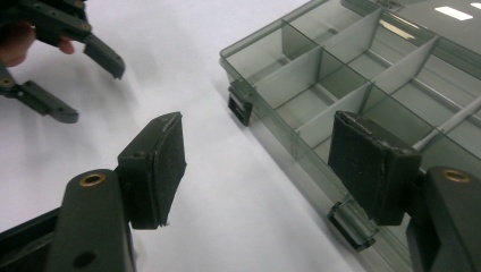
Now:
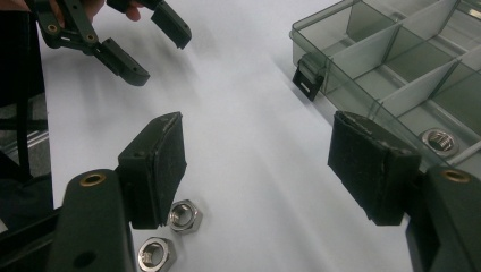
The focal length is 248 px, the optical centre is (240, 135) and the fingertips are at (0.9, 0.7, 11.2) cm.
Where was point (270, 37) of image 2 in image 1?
[211, 60]
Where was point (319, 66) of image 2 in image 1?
[245, 94]
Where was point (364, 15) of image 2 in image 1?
[294, 36]
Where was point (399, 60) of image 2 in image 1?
[330, 79]
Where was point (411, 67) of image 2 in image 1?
[340, 86]
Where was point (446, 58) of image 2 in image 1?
[362, 80]
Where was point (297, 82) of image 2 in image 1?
[233, 107]
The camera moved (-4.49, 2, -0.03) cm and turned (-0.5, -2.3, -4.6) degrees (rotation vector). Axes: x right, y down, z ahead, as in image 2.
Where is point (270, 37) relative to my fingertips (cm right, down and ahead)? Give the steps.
Match in image 1: (211, 60)
Lens distortion: small
Without the rotation = (211, 60) rotated by (0.5, 2.3, 4.6) degrees = (227, 56)
Shift in x = 227 - 270 = -43 px
Pixels from centre = 227 - 240 = -13 px
Depth = (focal length * move right - pixels from centre * move ahead) / shift = (248 * (-4.49) - (-13) * (-0.03)) / (-43) = (-1113.52 - 0.39) / (-43) = -1113.91 / (-43) = 25.9 cm
Right of the camera = (x - centre x) * depth / focal length = (270 - 240) * 25.9 / 248 = 3.1 cm
Down from the camera = (y - centre y) * depth / focal length = (37 - 135) * 25.9 / 248 = -10.2 cm
From the fingertips = (right, down, depth) - fingertips = (3.1, -10.2, 25.9) - (0.9, 0.7, 11.2) = (2.2, -10.9, 14.7) cm
Between the fingers? no
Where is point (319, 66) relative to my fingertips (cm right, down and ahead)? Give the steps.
Match in image 1: (245, 94)
Lens distortion: small
Without the rotation = (245, 94) rotated by (0.5, 2.3, 4.6) degrees = (258, 93)
Shift in x = 258 - 319 = -61 px
Pixels from centre = 258 - 240 = 18 px
Depth = (focal length * move right - pixels from centre * move ahead) / shift = (248 * (-4.49) - 18 * (-0.03)) / (-61) = (-1113.52 - (-0.54)) / (-61) = -1112.98 / (-61) = 18.2 cm
Right of the camera = (x - centre x) * depth / focal length = (319 - 240) * 18.2 / 248 = 5.8 cm
Down from the camera = (y - centre y) * depth / focal length = (66 - 135) * 18.2 / 248 = -5.1 cm
From the fingertips = (right, down, depth) - fingertips = (5.8, -5.1, 18.2) - (0.9, 0.7, 11.2) = (4.9, -5.8, 7.0) cm
Between the fingers? no
